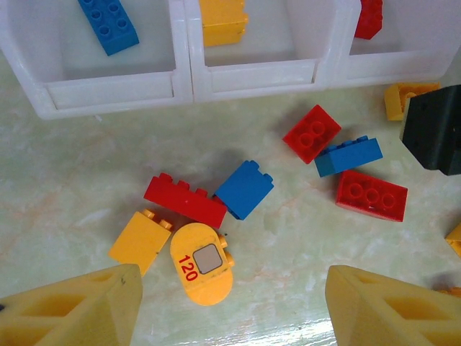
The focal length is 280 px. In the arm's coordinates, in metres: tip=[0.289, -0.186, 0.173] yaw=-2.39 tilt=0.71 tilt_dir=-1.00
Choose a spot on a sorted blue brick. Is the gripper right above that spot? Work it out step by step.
Sorted blue brick: at (338, 158)
Going straight down, the gripper lands at: (209, 241)
Offset right in the image ≈ 0.109 m
Offset up in the image ≈ 0.069 m
Image right, in the arm's axes = (cos(yaw), sin(yaw)) = (cos(-2.39), sin(-2.39)) = (-0.731, -0.683)
Image up, in the arm's axes = (-sin(yaw), cos(yaw)) = (0.683, -0.731)
Move = offset right × image right + offset up × image up = 0.109 × (-0.731, -0.683) + 0.069 × (0.683, -0.731) = (-0.033, -0.125) m
Target = tip + move = (0.289, -0.186) + (-0.033, -0.125) = (0.256, -0.311) m
Length of the move = √((-0.033)² + (-0.125)²) = 0.129 m
Lined up (within 0.02 m)? 0.129 ≥ 0.02, so no
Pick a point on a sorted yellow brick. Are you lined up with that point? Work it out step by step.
Sorted yellow brick: at (142, 238)
Going straight down, the gripper lands at: (209, 241)
Offset right in the image ≈ -0.050 m
Offset up in the image ≈ 0.002 m
Image right, in the arm's axes = (cos(yaw), sin(yaw)) = (cos(-2.39), sin(-2.39)) = (-0.731, -0.683)
Image up, in the arm's axes = (-sin(yaw), cos(yaw)) = (0.683, -0.731)
Move = offset right × image right + offset up × image up = -0.050 × (-0.731, -0.683) + 0.002 × (0.683, -0.731) = (0.038, 0.033) m
Target = tip + move = (0.289, -0.186) + (0.038, 0.033) = (0.327, -0.153) m
Length of the move = √(0.038² + 0.033²) = 0.050 m
Lined up (within 0.02 m)? 0.050 ≥ 0.02, so no
